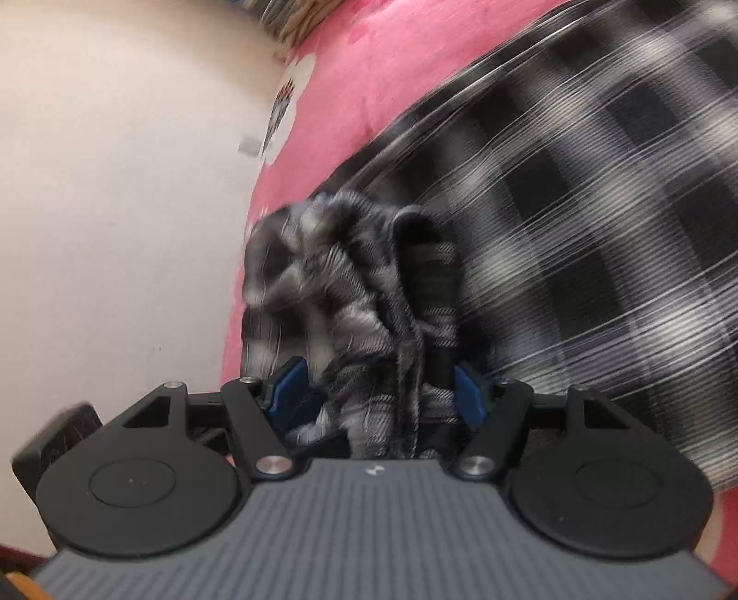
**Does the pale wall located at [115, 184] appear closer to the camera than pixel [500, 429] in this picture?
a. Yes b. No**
b.

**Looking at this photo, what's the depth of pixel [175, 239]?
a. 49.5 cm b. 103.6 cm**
b.

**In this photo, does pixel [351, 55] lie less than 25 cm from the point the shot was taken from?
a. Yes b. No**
b.

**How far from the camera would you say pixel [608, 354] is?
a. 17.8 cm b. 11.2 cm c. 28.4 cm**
b.

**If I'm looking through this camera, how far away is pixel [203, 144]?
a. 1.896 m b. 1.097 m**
b.

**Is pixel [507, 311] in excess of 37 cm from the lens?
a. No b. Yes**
a.

